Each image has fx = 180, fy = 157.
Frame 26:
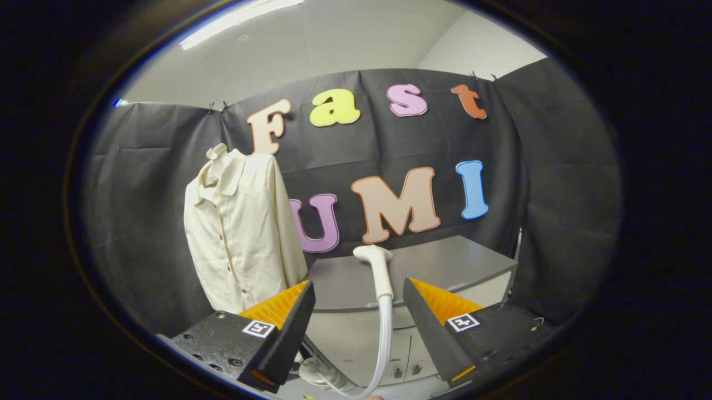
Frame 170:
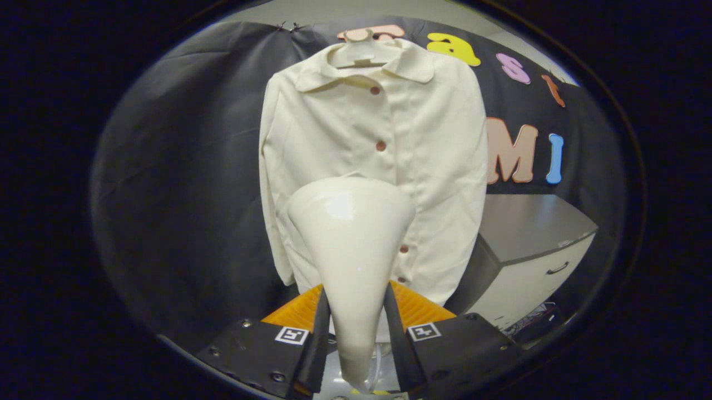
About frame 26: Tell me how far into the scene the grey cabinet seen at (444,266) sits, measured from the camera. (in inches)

about 16.2 inches

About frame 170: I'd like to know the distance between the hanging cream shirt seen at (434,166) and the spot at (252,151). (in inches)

about 17.8 inches

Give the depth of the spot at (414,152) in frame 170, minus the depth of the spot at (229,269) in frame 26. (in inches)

-5.0 inches

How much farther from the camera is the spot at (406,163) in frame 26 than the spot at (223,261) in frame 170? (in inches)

13.0 inches

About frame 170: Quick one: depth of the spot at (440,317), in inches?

about 2.9 inches

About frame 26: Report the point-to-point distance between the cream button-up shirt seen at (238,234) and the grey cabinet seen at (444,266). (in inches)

about 21.2 inches

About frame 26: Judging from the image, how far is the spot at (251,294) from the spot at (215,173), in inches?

about 16.0 inches

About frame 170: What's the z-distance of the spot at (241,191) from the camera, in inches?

about 15.8 inches

